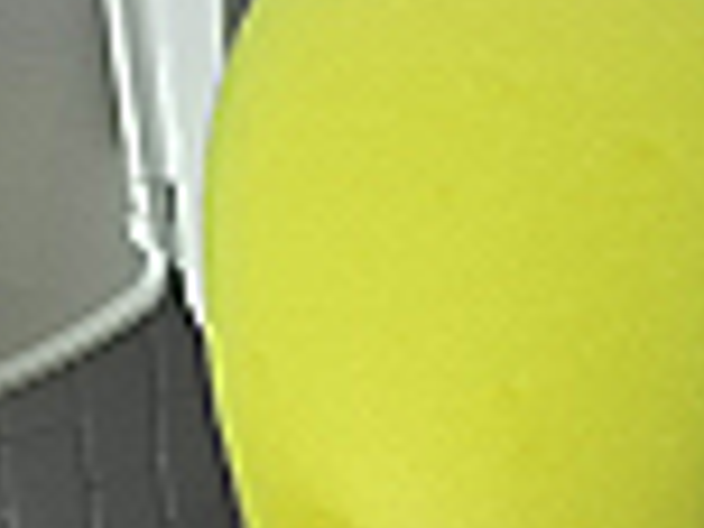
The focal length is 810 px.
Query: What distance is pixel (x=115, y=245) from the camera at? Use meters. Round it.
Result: 0.50 meters
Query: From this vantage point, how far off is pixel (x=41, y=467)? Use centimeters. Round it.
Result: 78 centimeters
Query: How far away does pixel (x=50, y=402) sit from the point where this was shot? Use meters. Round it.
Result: 0.77 meters
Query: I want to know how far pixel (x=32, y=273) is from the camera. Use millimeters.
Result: 484 millimeters
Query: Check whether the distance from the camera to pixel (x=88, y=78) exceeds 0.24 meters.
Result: yes
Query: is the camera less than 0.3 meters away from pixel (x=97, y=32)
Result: no
